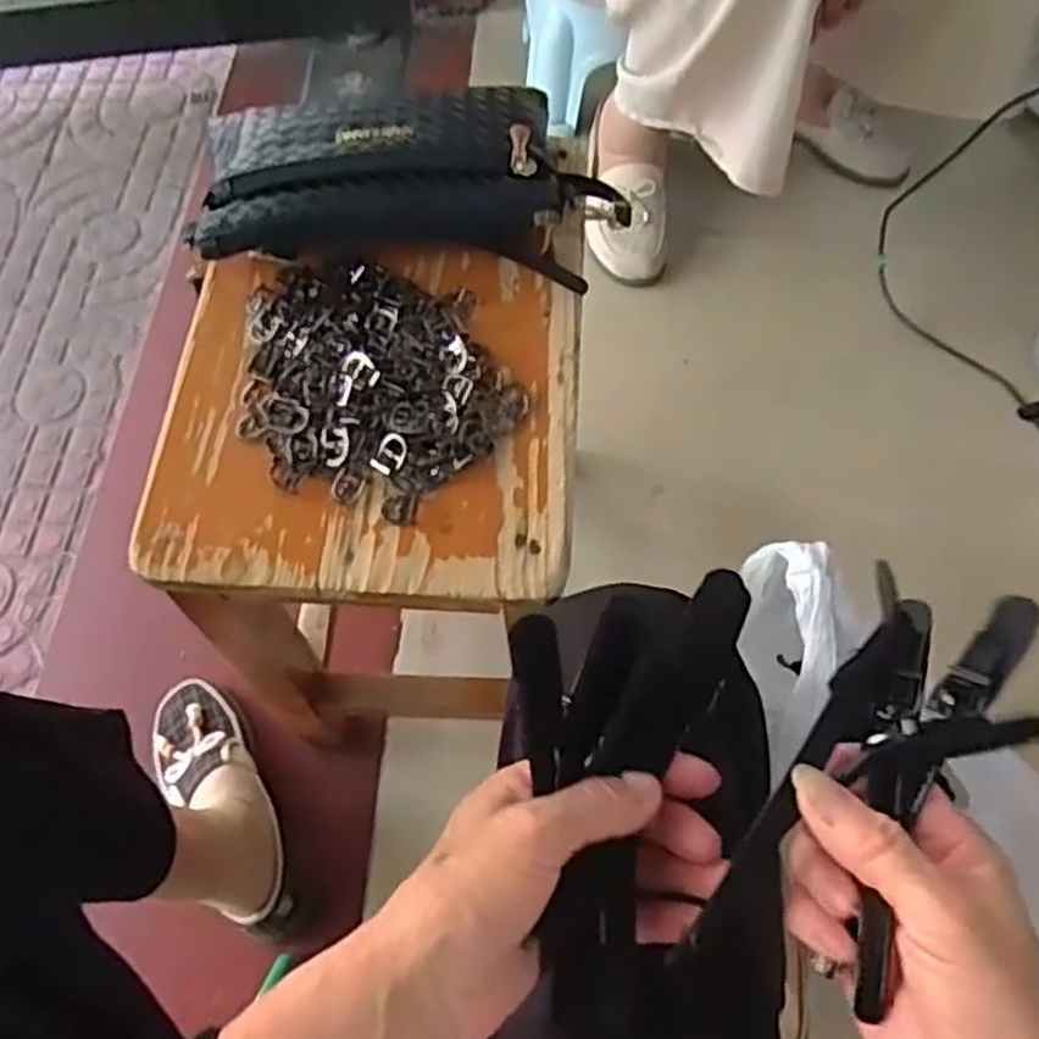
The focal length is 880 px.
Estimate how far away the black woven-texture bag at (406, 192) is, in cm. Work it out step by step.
Opposite edges: (213, 161), (628, 201)
Real size ≈ 24.7 cm
Size in pixels = √((628 - 213)² + (201 - 161)²) = 417 px
Depth = focal length · real size / size in pixels = 880 · 24.7 / 417 = 52.1 cm
